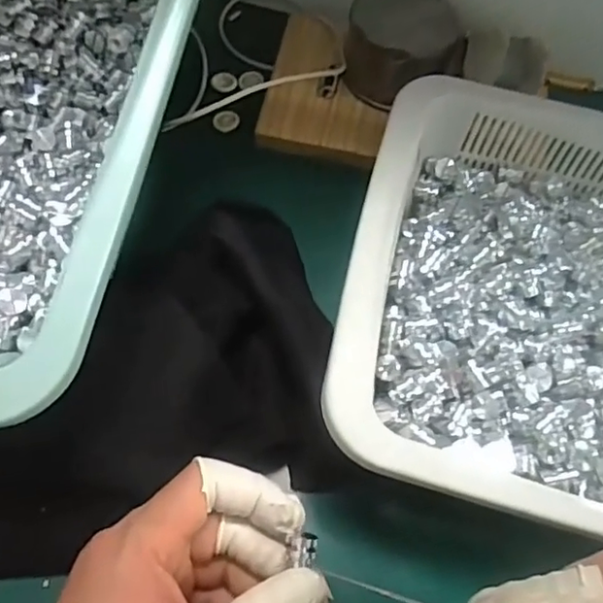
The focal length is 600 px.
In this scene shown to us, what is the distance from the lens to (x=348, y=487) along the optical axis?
0.334m

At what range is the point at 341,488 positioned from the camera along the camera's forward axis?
1.093 ft

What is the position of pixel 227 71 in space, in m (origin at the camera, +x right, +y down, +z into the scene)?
(-0.057, -0.179, 0.461)

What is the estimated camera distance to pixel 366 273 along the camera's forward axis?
293mm

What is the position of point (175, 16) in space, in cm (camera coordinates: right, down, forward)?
(-5.7, -12.8, 26.6)

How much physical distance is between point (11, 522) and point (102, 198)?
0.169m

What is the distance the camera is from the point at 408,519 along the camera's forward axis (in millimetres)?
330

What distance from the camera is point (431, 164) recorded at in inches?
15.07

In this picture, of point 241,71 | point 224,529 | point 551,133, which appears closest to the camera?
point 224,529

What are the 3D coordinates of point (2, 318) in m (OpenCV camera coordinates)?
(-0.146, 0.008, 0.291)

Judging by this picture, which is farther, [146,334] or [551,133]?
[551,133]

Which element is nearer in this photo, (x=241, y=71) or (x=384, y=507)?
(x=384, y=507)

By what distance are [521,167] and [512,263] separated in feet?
0.297

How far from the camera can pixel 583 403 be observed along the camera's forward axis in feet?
0.954

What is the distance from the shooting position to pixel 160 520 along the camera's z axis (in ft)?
0.757

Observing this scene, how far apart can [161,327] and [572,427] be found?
0.211 m

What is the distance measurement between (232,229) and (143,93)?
9.0cm

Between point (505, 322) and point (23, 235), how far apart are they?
0.254 m

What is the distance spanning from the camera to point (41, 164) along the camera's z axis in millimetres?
335

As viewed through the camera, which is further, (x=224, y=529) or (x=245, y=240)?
(x=245, y=240)

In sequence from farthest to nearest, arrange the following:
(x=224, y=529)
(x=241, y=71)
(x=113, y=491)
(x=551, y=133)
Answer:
(x=241, y=71) > (x=551, y=133) > (x=113, y=491) > (x=224, y=529)

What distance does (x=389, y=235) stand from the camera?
309 mm

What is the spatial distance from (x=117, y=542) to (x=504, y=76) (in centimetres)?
36.8
